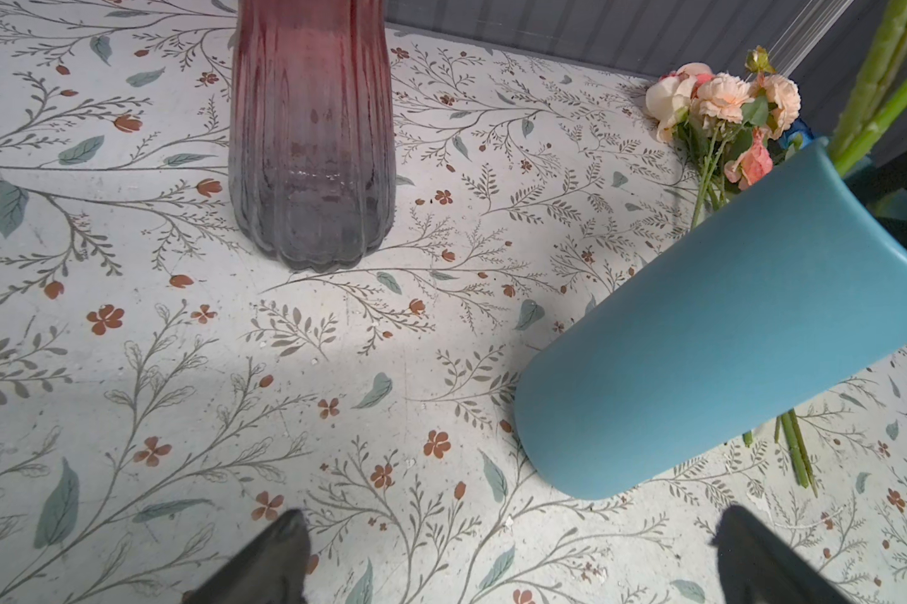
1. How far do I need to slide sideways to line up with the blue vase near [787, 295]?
Should be 0.095 meters right.
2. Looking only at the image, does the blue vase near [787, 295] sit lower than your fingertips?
No.
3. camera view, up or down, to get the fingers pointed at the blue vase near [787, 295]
Up, as the camera sees it.
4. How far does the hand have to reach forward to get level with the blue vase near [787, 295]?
Estimated 0.067 meters.
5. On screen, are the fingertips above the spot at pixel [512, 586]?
Yes.
